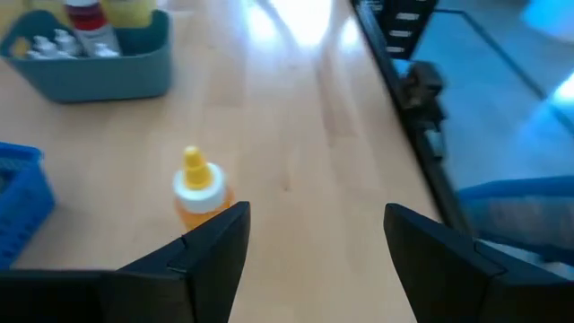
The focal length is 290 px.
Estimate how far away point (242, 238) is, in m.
0.093
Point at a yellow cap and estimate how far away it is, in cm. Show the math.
Position in the image: (195, 170)
Opposite edges: (184, 167), (208, 167)
Size in the image = 208 - 184 = 24 px
True size ≈ 1.2 cm
Depth = focal length · true size / size in the image = 290 · 1.2 / 24 = 14.5 cm
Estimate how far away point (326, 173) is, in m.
0.295
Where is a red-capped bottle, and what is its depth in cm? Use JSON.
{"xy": [92, 27], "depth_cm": 30.0}
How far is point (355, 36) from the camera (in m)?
0.479
